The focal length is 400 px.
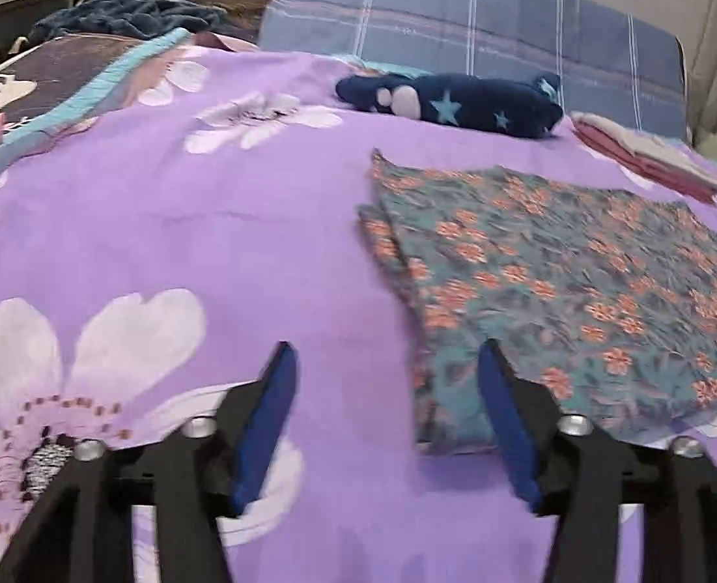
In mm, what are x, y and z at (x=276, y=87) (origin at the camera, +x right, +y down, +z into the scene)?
(-148, -348, 622)

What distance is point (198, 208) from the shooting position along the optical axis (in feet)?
0.986

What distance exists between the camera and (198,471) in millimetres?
68

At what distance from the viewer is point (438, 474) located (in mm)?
167

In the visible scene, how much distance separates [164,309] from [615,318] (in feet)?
0.985

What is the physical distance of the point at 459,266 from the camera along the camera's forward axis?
25.7 cm

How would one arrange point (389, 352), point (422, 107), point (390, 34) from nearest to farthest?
point (389, 352) < point (422, 107) < point (390, 34)

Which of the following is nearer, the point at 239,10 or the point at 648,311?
the point at 648,311

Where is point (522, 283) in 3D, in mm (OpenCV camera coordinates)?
(111, -4, 257)

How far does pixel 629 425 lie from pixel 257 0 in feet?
4.341

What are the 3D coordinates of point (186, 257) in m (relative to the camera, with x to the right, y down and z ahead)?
(-0.118, -0.021, 0.257)

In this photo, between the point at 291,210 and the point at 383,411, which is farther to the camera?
the point at 291,210

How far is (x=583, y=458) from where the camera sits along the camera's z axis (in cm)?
6.3

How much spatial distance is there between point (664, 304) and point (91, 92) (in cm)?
79.1

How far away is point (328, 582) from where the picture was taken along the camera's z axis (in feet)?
0.421

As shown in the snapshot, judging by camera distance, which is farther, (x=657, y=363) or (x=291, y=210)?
(x=291, y=210)

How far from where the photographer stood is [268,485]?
0.515 ft

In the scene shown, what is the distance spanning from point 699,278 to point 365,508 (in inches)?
14.98

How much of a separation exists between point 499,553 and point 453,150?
0.413m

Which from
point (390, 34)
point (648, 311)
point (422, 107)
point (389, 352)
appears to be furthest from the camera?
point (390, 34)

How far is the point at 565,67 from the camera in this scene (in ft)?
3.245

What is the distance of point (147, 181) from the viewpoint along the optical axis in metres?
0.331

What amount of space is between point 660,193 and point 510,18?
86.2cm
